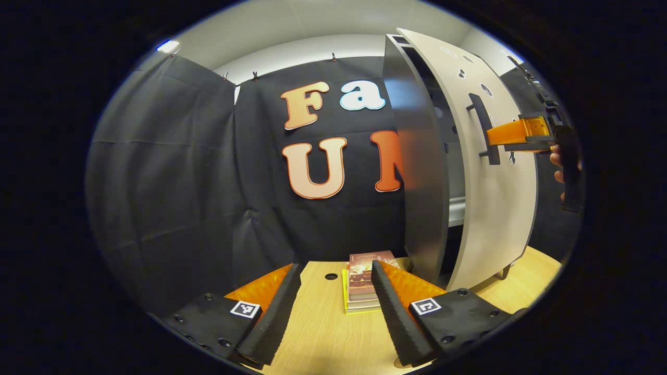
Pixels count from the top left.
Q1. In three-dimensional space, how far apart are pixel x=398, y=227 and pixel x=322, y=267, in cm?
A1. 43.1

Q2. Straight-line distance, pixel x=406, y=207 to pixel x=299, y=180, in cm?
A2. 49.3

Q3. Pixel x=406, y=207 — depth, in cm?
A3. 62.1

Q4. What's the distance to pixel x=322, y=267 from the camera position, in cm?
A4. 73.4

